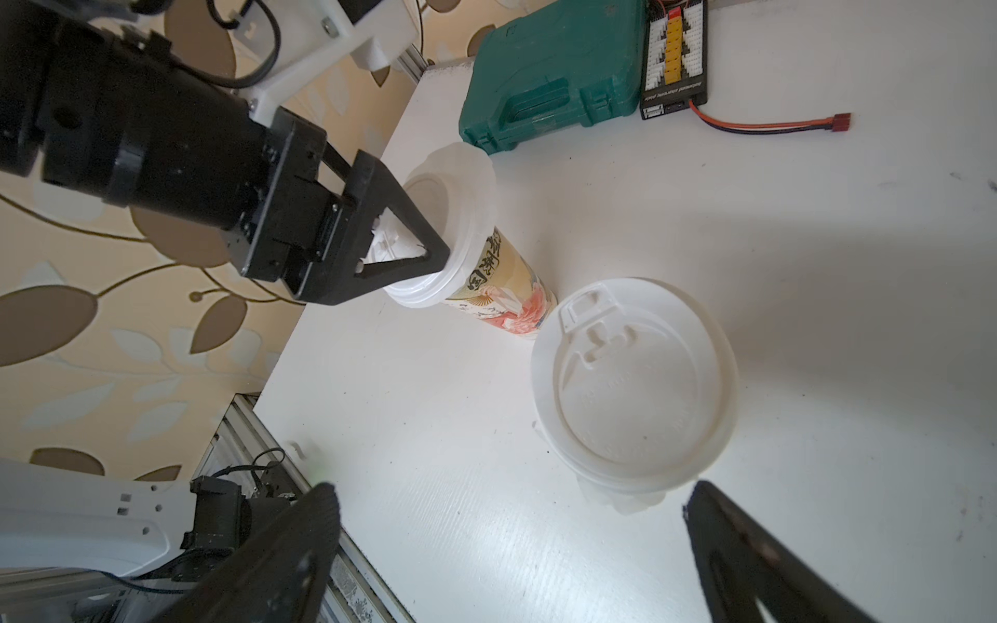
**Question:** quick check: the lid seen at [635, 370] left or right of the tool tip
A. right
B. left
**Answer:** A

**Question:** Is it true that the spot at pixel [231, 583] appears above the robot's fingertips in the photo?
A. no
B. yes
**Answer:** A

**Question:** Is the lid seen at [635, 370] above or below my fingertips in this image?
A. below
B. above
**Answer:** B

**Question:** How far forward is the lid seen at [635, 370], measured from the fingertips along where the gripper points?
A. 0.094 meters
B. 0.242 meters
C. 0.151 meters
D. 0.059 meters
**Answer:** D

